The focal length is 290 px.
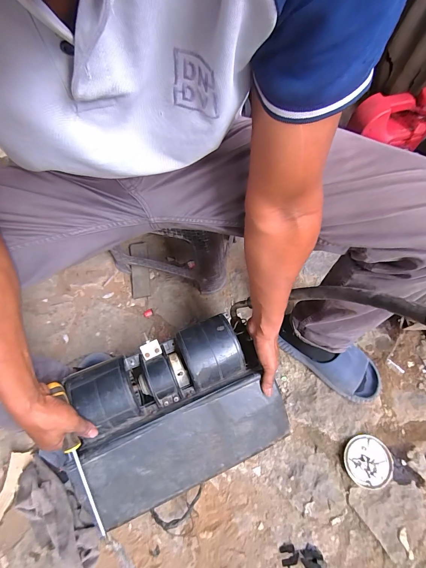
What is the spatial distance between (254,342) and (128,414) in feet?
0.833

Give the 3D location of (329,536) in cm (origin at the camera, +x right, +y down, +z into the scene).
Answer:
(24.4, 53.0, 61.6)

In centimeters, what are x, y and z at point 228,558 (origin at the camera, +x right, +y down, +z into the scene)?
(3.2, 56.6, 60.5)

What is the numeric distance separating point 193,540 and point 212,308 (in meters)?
0.500

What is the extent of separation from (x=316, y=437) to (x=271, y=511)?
186 millimetres

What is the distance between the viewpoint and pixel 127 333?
2.530 feet

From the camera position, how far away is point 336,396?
0.697m

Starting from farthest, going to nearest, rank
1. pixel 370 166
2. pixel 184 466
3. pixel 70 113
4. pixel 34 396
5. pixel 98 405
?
pixel 184 466 > pixel 98 405 > pixel 34 396 > pixel 370 166 > pixel 70 113

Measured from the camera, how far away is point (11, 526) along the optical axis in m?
0.621

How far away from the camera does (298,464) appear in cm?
66.3

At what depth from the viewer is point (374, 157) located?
34.5 centimetres

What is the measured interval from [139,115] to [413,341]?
841 millimetres

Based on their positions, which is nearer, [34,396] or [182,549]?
[34,396]

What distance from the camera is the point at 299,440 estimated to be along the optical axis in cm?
69.2

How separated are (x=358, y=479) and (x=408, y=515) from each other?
11.8 centimetres

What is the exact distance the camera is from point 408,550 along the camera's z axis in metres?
0.600

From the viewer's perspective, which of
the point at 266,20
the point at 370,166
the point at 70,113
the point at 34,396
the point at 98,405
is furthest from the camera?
the point at 98,405

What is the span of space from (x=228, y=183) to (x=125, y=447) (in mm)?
470

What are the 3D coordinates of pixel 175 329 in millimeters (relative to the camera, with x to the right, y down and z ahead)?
(-99, 119, 775)

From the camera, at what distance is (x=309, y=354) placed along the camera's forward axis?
0.676m

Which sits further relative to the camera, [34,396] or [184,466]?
[184,466]

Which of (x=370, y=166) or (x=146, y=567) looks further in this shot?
(x=146, y=567)

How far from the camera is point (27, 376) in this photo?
1.282ft
